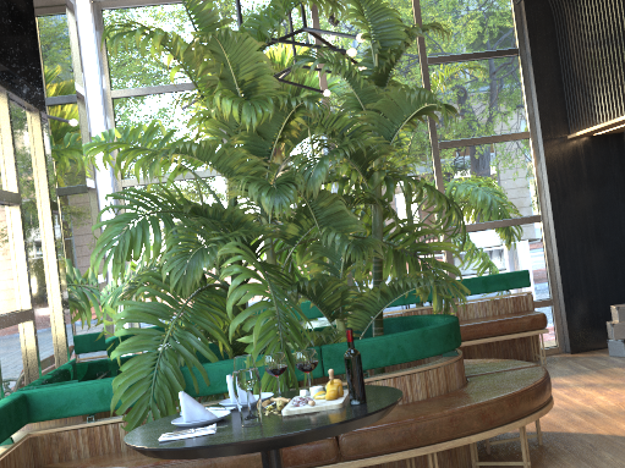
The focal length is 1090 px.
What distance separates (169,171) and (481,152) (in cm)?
290

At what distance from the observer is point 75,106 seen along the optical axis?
6.85m

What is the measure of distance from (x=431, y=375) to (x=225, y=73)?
84.0 inches

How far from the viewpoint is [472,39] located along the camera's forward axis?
33.7 feet

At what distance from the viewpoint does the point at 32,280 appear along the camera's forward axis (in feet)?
19.4

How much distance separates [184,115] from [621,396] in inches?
189

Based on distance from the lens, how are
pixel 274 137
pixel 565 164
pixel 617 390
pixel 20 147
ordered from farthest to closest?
pixel 565 164 > pixel 617 390 > pixel 274 137 > pixel 20 147

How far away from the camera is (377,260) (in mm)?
6720

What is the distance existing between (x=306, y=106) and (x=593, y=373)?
161 inches

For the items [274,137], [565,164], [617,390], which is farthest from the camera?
[565,164]

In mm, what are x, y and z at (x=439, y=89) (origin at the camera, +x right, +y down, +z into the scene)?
(1204, -1377, 10260)

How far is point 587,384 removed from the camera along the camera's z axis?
8314mm

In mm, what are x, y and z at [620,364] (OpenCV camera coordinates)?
(2600, 1116, 9004)

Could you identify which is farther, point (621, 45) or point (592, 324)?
point (592, 324)

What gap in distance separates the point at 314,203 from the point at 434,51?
441cm

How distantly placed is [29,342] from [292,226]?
5.21 feet

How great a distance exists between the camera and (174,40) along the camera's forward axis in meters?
6.18

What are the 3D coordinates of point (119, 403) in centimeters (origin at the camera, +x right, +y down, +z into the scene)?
(-97, 86, 580)

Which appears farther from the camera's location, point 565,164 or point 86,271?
point 565,164

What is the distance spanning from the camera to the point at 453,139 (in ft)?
33.7

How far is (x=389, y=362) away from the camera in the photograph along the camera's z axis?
19.3 feet

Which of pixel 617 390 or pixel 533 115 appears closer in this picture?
pixel 617 390

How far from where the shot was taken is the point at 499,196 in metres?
10.3
